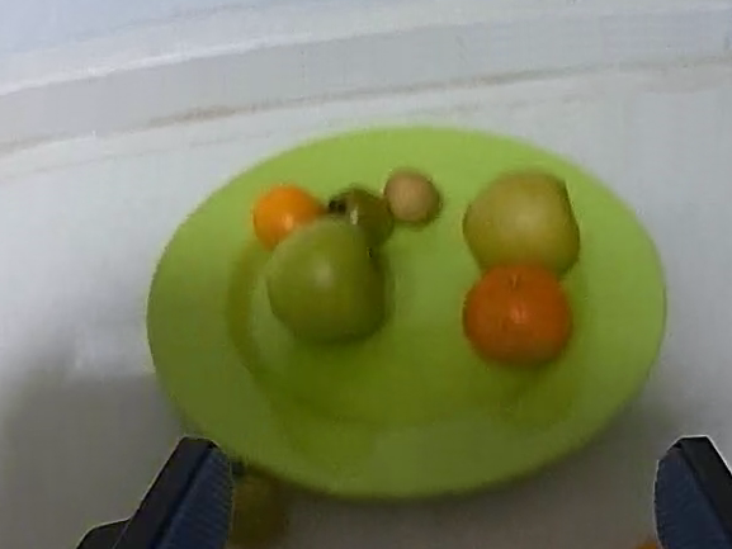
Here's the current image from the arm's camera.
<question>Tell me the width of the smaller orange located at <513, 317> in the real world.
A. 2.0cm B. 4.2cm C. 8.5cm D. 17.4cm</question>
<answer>B</answer>
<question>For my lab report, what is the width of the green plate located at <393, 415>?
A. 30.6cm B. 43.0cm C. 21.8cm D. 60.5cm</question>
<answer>C</answer>
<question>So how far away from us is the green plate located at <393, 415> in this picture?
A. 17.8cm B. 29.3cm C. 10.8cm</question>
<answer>B</answer>
